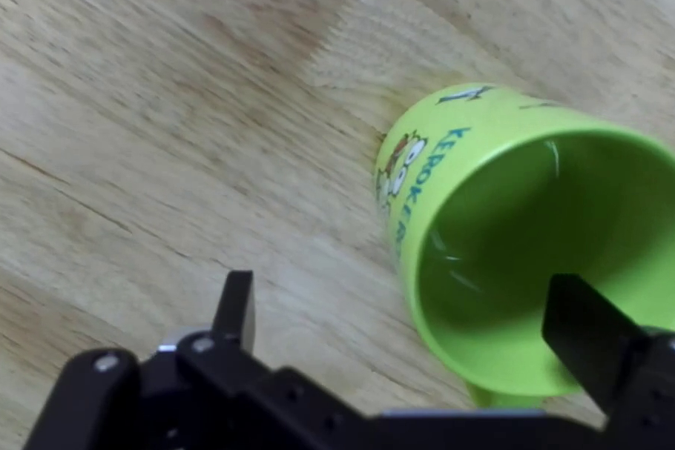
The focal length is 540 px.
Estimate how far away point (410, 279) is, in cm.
15.5
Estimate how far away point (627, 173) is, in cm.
17.4
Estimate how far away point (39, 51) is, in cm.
22.4
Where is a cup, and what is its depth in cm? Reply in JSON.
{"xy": [535, 233], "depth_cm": 23.7}
